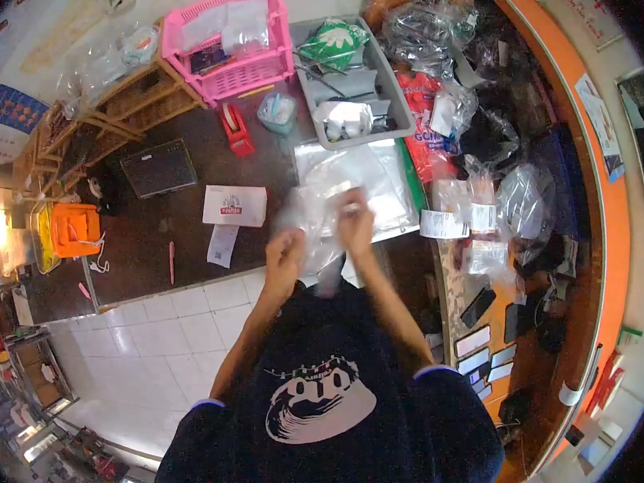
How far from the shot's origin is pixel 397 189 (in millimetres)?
688

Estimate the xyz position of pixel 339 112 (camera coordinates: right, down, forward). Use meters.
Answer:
(0.055, -0.369, 0.640)

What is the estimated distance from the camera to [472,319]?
76.3cm

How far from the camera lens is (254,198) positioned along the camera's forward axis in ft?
2.11

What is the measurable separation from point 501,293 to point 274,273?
0.89m

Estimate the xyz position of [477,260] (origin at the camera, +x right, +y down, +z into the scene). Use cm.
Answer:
(50.0, 6.1, 67.8)

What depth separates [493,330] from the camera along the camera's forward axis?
76.2 centimetres

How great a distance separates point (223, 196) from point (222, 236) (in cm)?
12.2

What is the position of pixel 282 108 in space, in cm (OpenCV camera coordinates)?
(-10.9, -37.8, 62.3)

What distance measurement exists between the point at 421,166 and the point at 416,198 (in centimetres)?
10.2

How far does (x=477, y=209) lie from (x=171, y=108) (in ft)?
3.44

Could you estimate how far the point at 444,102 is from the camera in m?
0.64

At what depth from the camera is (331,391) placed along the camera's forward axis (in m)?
0.24

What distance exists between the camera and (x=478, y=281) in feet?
2.44

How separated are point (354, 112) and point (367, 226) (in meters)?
0.40

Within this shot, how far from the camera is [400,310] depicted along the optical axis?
16.37 inches

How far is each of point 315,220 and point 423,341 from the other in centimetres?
30.5

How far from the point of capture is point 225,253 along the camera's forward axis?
2.220 feet
